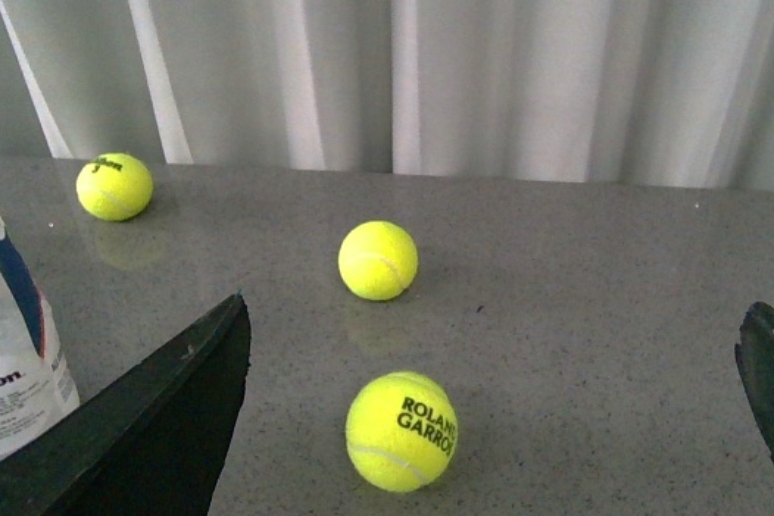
| object width the lettered ball at x=400, y=430 | 6.3 cm |
| the lettered ball at x=400, y=430 camera depth | 31.9 cm |
